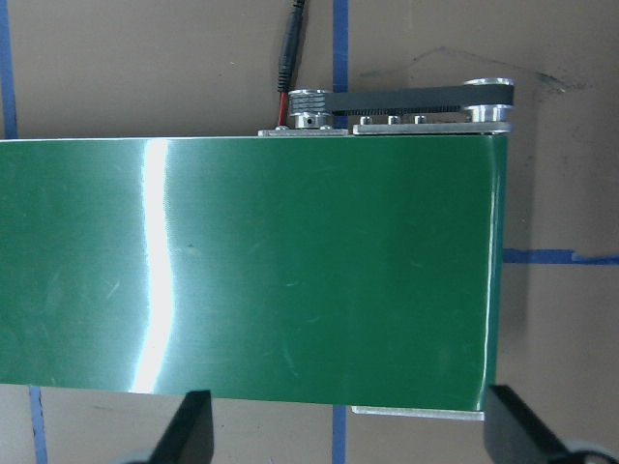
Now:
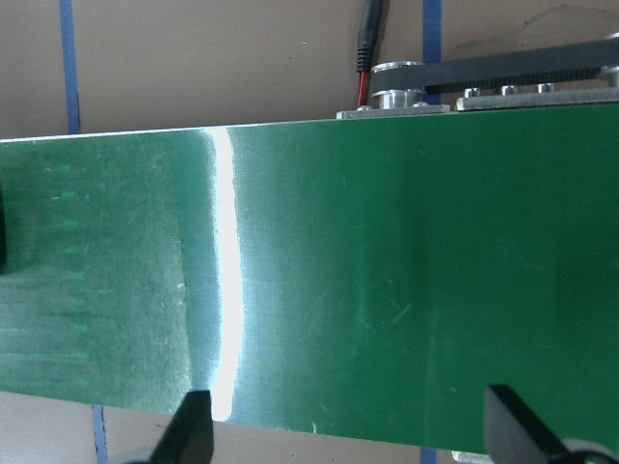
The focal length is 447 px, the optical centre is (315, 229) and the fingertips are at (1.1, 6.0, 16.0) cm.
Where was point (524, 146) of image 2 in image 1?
[403, 165]
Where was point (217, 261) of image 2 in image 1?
[146, 256]
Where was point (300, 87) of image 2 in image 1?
[228, 102]
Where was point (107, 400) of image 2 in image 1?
[45, 381]
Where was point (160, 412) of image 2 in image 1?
[97, 391]
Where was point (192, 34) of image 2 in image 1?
[130, 47]
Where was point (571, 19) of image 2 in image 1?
[448, 59]
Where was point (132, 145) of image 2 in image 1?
[70, 151]
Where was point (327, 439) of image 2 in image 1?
[254, 407]
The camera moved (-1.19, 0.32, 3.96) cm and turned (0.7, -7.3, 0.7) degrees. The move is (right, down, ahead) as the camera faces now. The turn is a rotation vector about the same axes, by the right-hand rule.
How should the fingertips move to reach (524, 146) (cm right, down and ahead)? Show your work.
Same point in image 1: (403, 165)
Lens distortion: small
Corrected for the turn = (403, 165) rotated by (-0.7, 7.3, -0.7) degrees = (463, 167)
Shift in x = 463 − 524 = -61 px
Pixels from centre = 463 − 315 = 148 px
Depth = (focal length × move right − pixels from centre × move ahead) ÷ shift = (447 × (-1.19) − 148 × 3.96) ÷ (-61) = (-531.93 − 586.08) ÷ (-61) = -1118.01 ÷ (-61) = 18.3 cm
Right of the camera = (x − centre x) × depth ÷ focal length = (524 − 315) × 18.3 ÷ 447 = 8.6 cm
Down from the camera = (y − centre y) × depth ÷ focal length = (146 − 229) × 18.3 ÷ 447 = -3.4 cm
From the fingertips = (right, down, depth) − fingertips = (8.6, -3.4, 18.3) − (1.1, 6.0, 16.0) = (7.5, -9.4, 2.3) cm
Between the fingers? no
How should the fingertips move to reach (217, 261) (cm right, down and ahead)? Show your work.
Same point in image 1: (146, 256)
Lens distortion: small
Corrected for the turn = (146, 256) rotated by (-0.7, 7.3, -0.7) degrees = (209, 262)
Shift in x = 209 − 217 = -8 px, too small to triangulate
Depth by eye ≈ 22.6 cm
Right of the camera = (x − centre x) × depth ÷ focal length = (217 − 315) × 22.6 ÷ 447 = -5.0 cm
Down from the camera = (y − centre y) × depth ÷ focal length = (261 − 229) × 22.6 ÷ 447 = 1.6 cm
From the fingertips = (right, down, depth) − fingertips = (-5.0, 1.6, 22.6) − (1.1, 6.0, 16.0) = (-6.1, -4.4, 6.6) cm
Between the fingers? no
